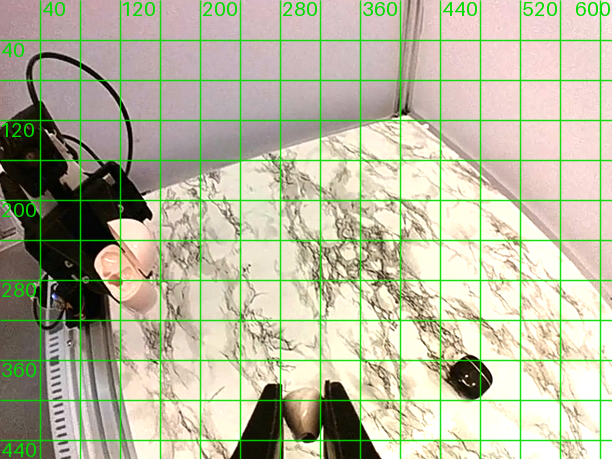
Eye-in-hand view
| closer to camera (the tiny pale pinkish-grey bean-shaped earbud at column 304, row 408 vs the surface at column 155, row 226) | The tiny pale pinkish-grey bean-shaped earbud at column 304, row 408. |
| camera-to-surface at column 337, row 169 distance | 0.640 m. |
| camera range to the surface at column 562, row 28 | 0.365 m. |
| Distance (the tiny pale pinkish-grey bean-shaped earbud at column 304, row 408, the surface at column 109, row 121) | 0.642 m. |
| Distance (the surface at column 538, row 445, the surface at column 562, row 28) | 0.587 m. |
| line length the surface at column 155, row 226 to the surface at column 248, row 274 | 0.204 m. |
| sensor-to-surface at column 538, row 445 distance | 0.294 m. |
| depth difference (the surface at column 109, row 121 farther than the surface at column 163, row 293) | 0.082 m. |
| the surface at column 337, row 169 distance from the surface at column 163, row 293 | 0.381 m. |
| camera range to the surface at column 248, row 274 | 0.488 m. |
